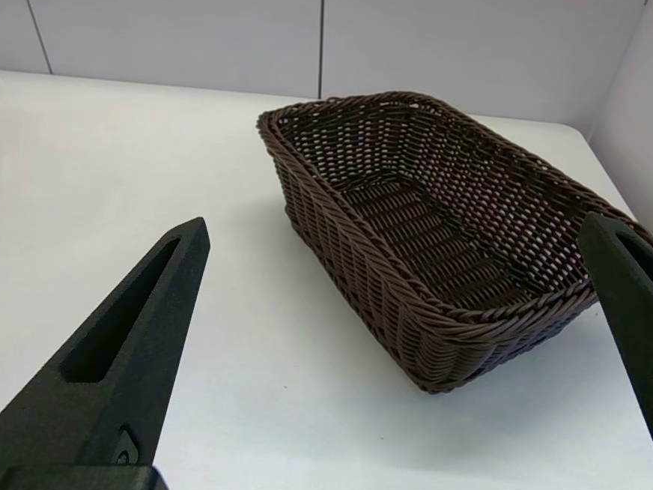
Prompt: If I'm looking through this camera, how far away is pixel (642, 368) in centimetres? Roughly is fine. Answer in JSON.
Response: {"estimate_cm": 9}

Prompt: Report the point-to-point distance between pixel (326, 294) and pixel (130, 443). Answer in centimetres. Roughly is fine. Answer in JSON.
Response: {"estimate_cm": 31}

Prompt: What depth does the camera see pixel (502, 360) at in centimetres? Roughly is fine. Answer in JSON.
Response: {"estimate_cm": 32}

